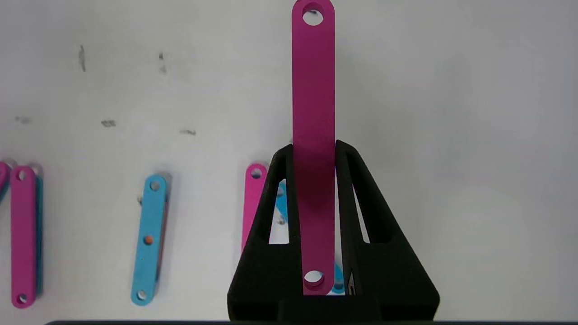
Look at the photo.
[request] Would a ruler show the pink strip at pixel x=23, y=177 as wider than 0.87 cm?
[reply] yes
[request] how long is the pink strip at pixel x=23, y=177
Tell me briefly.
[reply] 12.8 cm, roughly.
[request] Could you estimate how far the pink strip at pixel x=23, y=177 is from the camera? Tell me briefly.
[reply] 27.2 cm or so.
